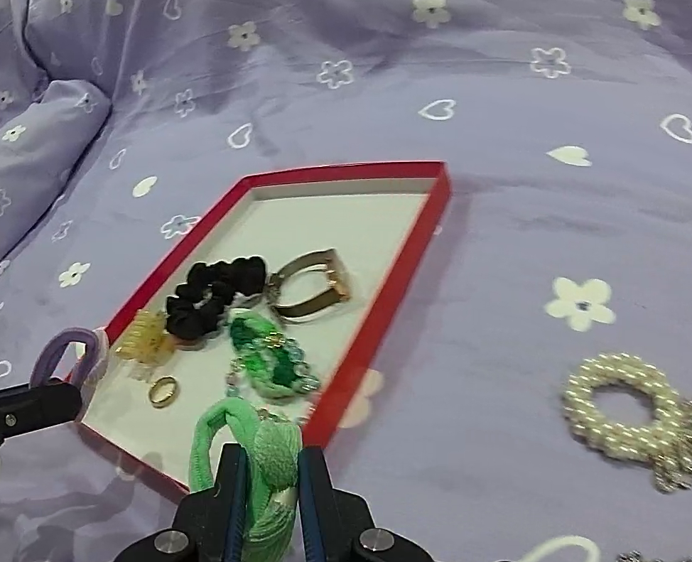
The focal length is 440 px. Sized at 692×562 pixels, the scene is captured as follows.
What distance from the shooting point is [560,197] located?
0.289 metres

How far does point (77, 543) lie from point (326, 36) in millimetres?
547

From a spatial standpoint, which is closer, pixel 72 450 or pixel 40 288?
pixel 72 450

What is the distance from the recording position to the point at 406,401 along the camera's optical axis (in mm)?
212

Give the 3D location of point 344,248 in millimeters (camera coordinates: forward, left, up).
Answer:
(330, 1, 25)

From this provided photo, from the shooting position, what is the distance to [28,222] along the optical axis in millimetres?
569

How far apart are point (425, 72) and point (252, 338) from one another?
353mm

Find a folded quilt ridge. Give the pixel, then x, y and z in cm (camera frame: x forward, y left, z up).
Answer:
[30,127], at (57.1, 51.3, 28.8)

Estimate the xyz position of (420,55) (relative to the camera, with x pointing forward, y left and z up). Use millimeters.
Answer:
(443, -92, 255)

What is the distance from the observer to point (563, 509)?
0.150m

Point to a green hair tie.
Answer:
(258, 447)

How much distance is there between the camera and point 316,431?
7.61 inches

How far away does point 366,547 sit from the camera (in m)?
0.069

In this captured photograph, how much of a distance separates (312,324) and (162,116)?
0.492 meters

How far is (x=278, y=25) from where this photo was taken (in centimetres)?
48.0

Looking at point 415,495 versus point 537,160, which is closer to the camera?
point 415,495

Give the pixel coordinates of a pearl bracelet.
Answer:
(621,404)

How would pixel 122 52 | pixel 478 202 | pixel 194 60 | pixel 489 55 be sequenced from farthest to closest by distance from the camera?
pixel 122 52 > pixel 194 60 > pixel 489 55 > pixel 478 202

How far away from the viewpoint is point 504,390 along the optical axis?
0.203 metres

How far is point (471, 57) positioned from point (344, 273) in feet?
1.004
